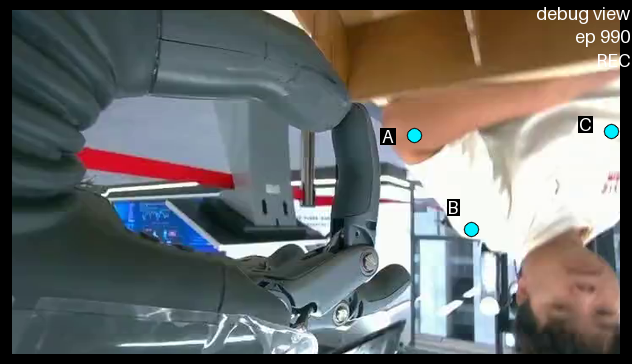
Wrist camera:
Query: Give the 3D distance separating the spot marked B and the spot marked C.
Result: 348 mm
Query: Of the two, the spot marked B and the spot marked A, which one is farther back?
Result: the spot marked B
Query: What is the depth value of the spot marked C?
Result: 715 mm
